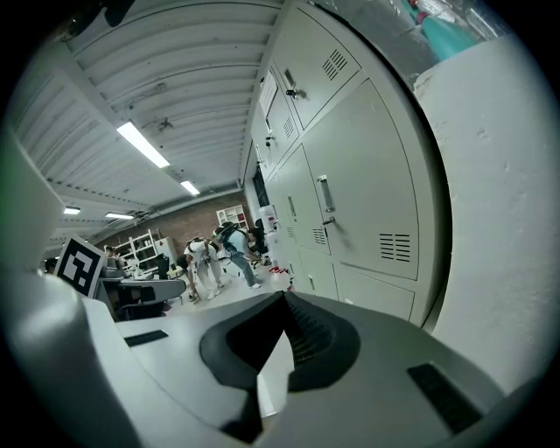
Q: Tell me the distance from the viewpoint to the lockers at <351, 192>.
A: about 30.4 cm
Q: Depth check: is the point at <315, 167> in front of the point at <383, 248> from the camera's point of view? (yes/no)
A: no
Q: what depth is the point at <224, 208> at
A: about 513.6 cm
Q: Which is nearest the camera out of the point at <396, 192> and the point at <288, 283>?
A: the point at <396, 192>
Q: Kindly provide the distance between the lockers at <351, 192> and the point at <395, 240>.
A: about 15.1 cm
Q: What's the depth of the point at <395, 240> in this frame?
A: about 22.6 cm
